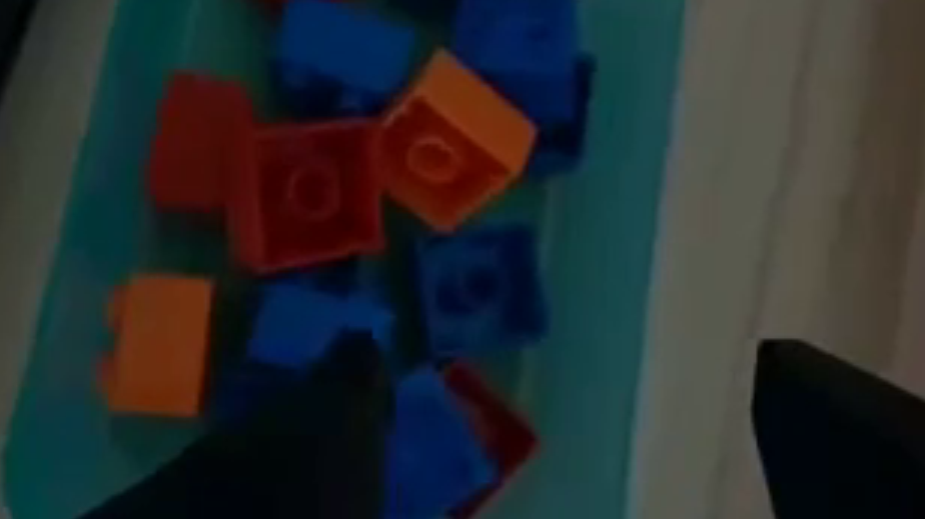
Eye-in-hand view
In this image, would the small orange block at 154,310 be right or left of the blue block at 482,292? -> left
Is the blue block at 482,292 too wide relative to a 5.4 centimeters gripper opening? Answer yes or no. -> no
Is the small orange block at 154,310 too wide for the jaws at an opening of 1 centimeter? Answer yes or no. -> yes
